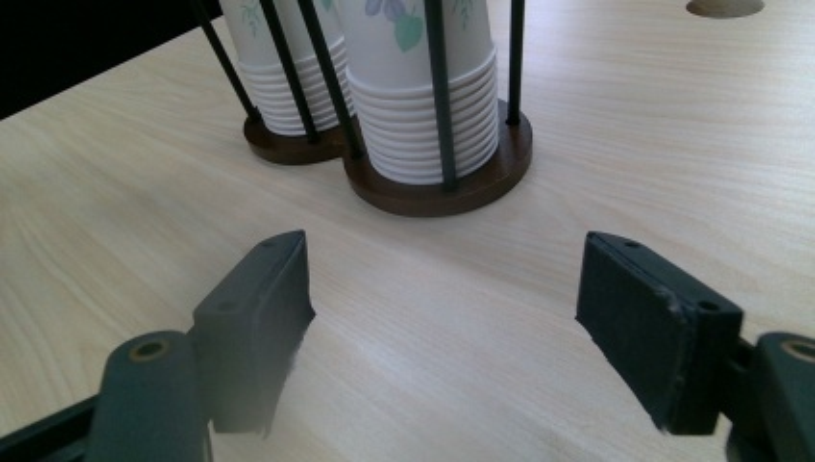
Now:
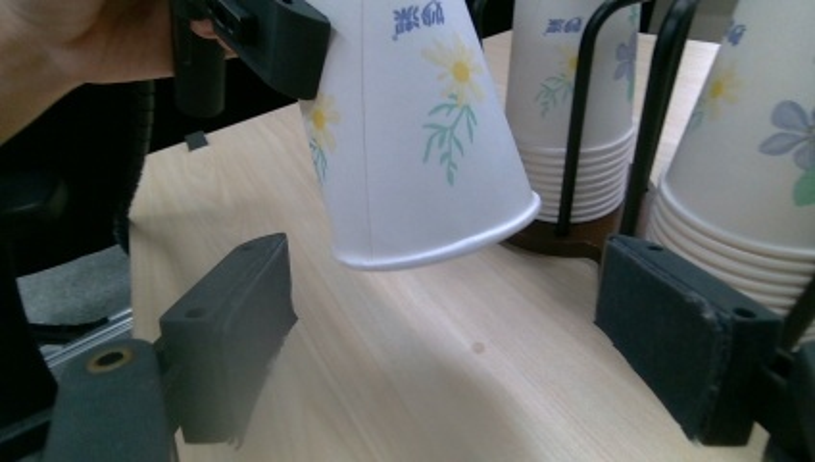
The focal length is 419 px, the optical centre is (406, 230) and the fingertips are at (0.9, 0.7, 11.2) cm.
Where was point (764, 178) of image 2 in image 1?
[378, 35]
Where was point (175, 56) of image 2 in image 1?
out of view
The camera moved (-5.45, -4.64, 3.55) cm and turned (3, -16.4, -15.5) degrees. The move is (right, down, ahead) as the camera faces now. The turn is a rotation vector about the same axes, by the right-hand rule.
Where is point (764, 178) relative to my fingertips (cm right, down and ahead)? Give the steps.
Match in image 1: (378, 35)
Lens distortion: small
Without the rotation = (378, 35) rotated by (-3, 16.4, 15.5) degrees = (549, 70)
Disparity in x = 549 - 764 = -215 px
Pixels from centre = 549 - 406 = 143 px
Depth = (focal length * move right - pixels from centre * move ahead) / disparity = (419 * (-5.45) - 143 * 3.55) / (-215) = (-2283.55 - 507.65) / (-215) = -2791.2 / (-215) = 13.0 cm
Right of the camera = (x - centre x) * depth / focal length = (764 - 406) * 13.0 / 419 = 11.1 cm
Down from the camera = (y - centre y) * depth / focal length = (178 - 230) * 13.0 / 419 = -1.6 cm
Offset = (right, down, depth) - fingertips = (11.1, -1.6, 13.0) - (0.9, 0.7, 11.2) = (10.2, -2.3, 1.8) cm
Would closing now pinch that exact spot? no
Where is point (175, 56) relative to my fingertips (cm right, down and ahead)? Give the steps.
Match in image 1: out of view, so can't triangulate
Depth ~ 20.3 cm
Right of the camera = (x - centre x) * depth / focal length = (175 - 406) * 20.3 / 419 = -11.2 cm
Down from the camera = (y - centre y) * depth / focal length = (56 - 230) * 20.3 / 419 = -8.4 cm
Offset = (right, down, depth) - fingertips = (-11.2, -8.4, 20.3) - (0.9, 0.7, 11.2) = (-12.1, -9.1, 9.1) cm
Would closing now pinch that exact spot? no
